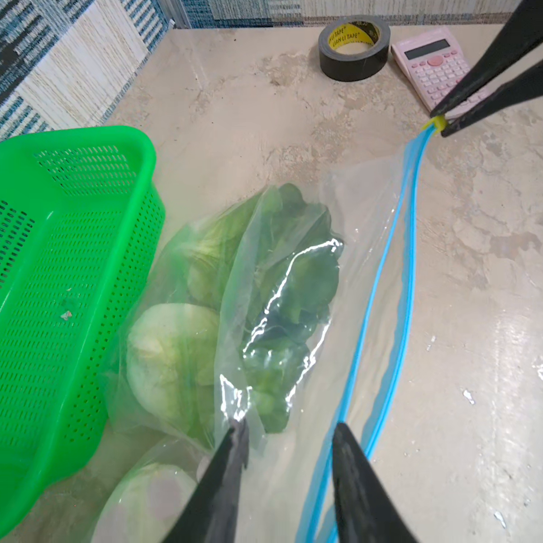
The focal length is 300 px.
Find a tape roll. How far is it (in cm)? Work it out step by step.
Pixel: (359, 29)
Edge pixels: (319, 51), (389, 45)
Size in the image = sqrt((389 - 319)**2 + (51 - 45)**2) = 70 px
Real size ~ 10.1 cm
Depth = focal length * real size / size in the image = 300 * 10.1 / 70 = 43.3 cm
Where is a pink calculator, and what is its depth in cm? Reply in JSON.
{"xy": [429, 57], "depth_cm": 43.5}
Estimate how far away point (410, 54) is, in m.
0.44
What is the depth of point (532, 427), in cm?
24.9
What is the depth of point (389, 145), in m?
0.40
